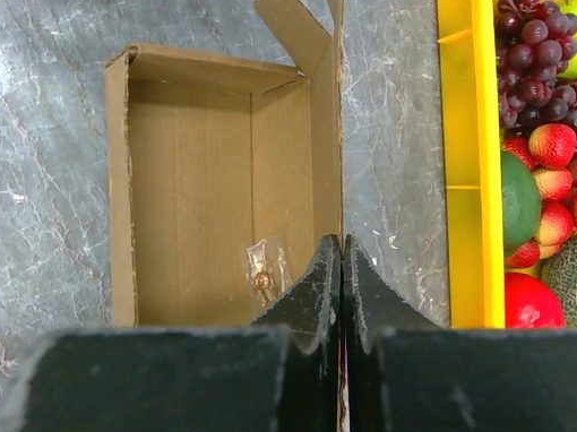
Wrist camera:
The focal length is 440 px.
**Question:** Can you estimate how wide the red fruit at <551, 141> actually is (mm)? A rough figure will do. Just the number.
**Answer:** 36

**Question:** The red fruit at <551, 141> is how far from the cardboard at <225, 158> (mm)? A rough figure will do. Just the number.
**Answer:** 265

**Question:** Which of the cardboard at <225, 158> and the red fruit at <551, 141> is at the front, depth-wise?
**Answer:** cardboard

